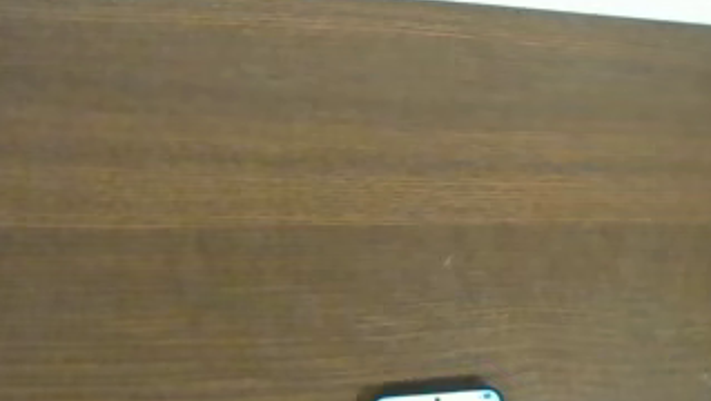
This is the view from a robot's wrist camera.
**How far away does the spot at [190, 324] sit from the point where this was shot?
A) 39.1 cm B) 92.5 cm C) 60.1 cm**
A)

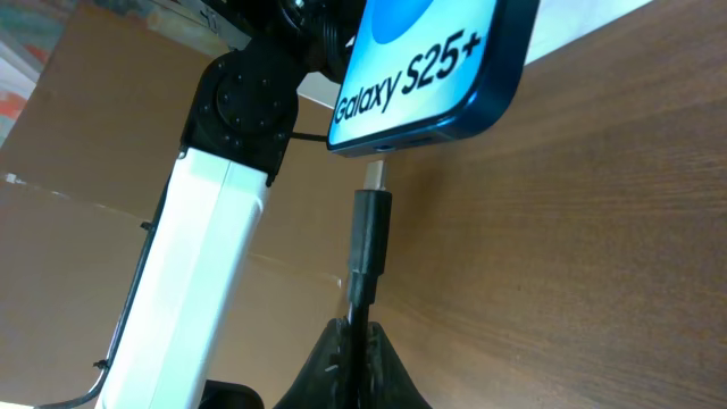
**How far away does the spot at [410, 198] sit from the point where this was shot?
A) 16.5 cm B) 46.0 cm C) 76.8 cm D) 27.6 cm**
C)

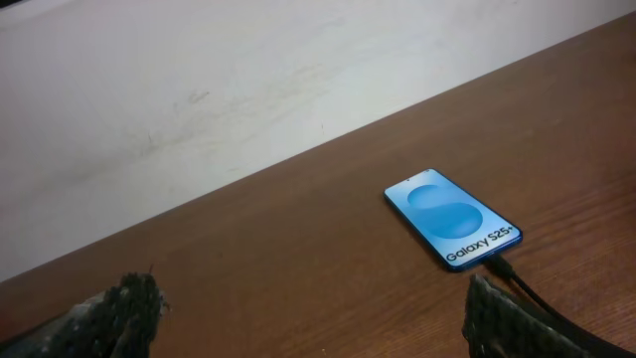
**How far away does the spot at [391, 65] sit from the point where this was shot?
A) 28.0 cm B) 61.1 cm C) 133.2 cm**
B)

